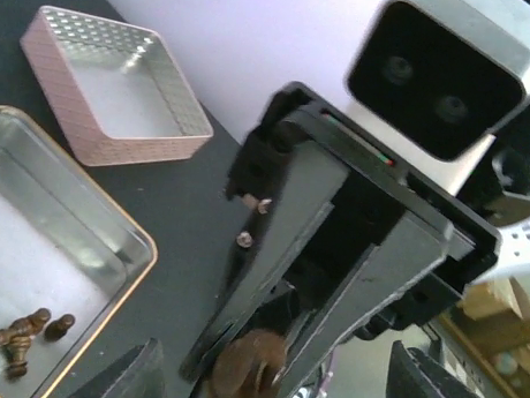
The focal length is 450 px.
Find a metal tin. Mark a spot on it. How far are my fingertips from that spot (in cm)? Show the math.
Where the fingertips would meet: at (276, 370), depth ~ 9.6 cm
Metal tin: at (123, 102), depth ~ 56.5 cm
Ahead = object depth - fingertip depth = 56.5 - 9.6 = 46.9 cm
Right of the fingertips ~ -18.9 cm
Down from the fingertips ~ -17.4 cm
Straight-line distance = sqrt(ahead**2 + right**2 + down**2) = sqrt(46.9**2 + (-18.9)**2 + (-17.4)**2) = 53.5 cm
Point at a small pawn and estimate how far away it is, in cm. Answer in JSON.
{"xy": [59, 327], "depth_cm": 34.7}
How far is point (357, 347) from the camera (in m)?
0.669
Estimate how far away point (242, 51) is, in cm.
67.9
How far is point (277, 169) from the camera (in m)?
0.173
